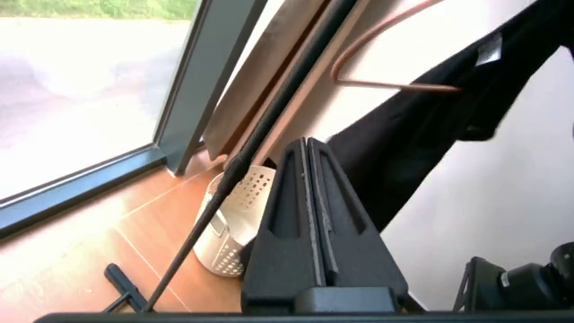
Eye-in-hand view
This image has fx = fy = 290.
please estimate depth for the spot at (37, 266)
Report lengths in cm. Round it.

90 cm

depth check: the spot at (105, 273) vs the spot at (178, 91), which is farther

The spot at (178, 91)

Need depth of the spot at (253, 97) from the camera. Report lengths in cm. Round it.

123 cm

Find the depth of the spot at (169, 213). Report lengths in cm. Round it.

125 cm

Looking at this photo, what's the depth of the spot at (528, 230)? Report lengths in cm. Round it.

113 cm

Let me know the depth of the spot at (526, 237). Report lengths in cm. Round it.

114 cm

distance from the spot at (253, 97) to the spot at (37, 266)? Report lengths in cm. Round it.

95 cm

In the actual world, the spot at (528, 230) is how far from the spot at (526, 237)? Report lengths in cm. Round it.

3 cm

